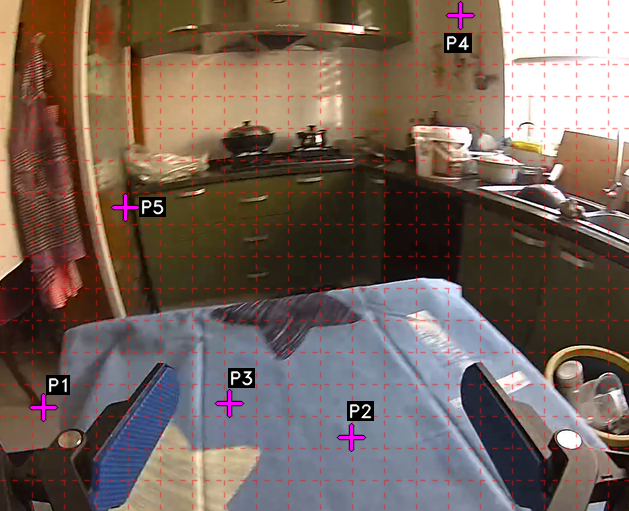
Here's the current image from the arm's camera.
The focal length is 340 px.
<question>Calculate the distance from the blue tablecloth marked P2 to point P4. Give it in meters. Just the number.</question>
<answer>2.14</answer>
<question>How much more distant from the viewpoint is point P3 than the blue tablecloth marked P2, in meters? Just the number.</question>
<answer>0.05</answer>
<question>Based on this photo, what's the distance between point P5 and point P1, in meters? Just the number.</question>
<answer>1.08</answer>
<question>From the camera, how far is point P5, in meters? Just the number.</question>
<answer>1.53</answer>
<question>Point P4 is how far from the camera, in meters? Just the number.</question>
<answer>1.50</answer>
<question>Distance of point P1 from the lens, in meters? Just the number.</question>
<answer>1.12</answer>
